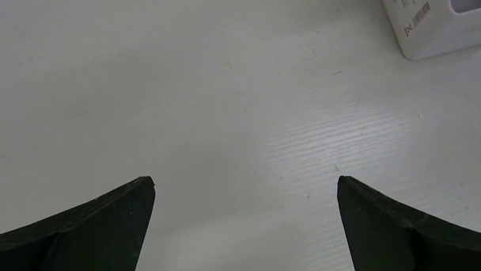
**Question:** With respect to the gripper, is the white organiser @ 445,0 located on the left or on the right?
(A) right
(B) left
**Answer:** (A) right

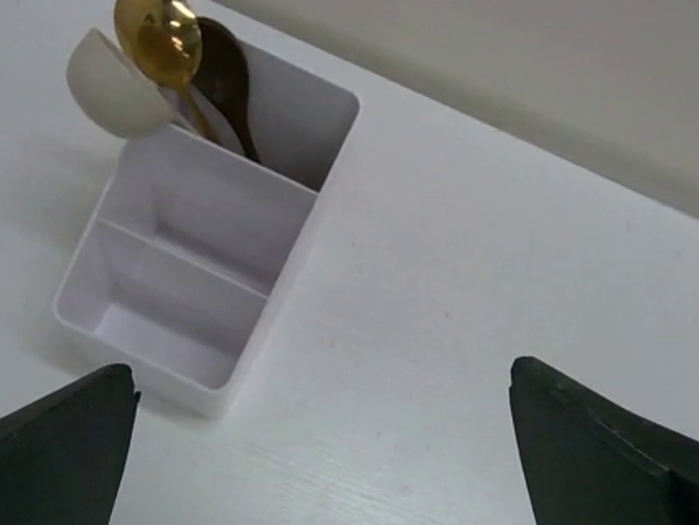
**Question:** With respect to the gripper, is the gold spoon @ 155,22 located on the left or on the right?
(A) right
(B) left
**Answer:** (B) left

